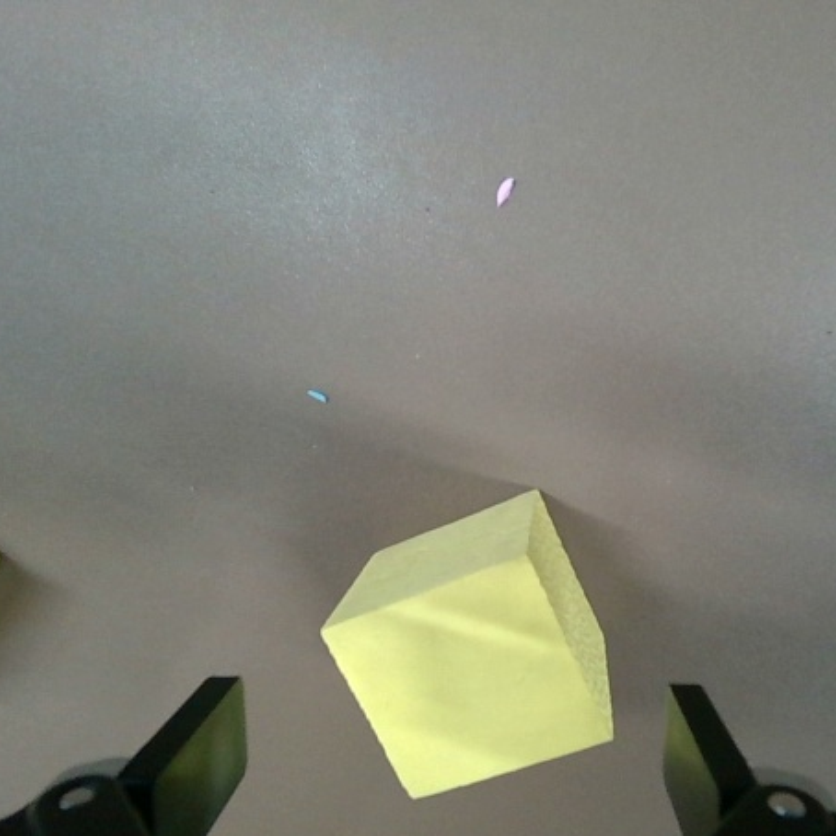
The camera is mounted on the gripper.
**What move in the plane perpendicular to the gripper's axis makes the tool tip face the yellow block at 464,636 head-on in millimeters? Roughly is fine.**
0 mm to the right / 9 mm up.

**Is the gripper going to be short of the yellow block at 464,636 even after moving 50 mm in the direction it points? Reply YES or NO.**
NO.

